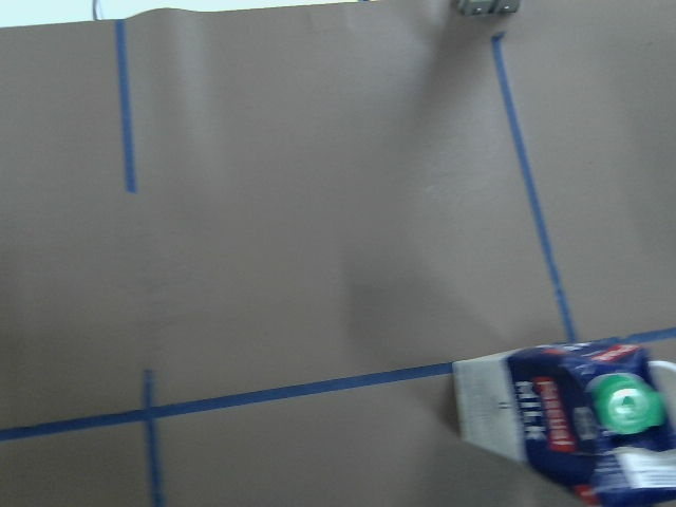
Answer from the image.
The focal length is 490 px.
### How far away does the spot at pixel 514,40 sit from the point where this was shot? Roughly is fine.
Around 53 centimeters

### What's the distance from my viewpoint to the spot at pixel 526,289? Roughly is fine.
Around 48 centimeters

### does the spot at pixel 511,250 exceed 28 centimeters in distance from the camera
True or false?
True

### distance from the spot at pixel 514,40 to the spot at pixel 549,429? Roughly is fine.
Around 41 centimeters

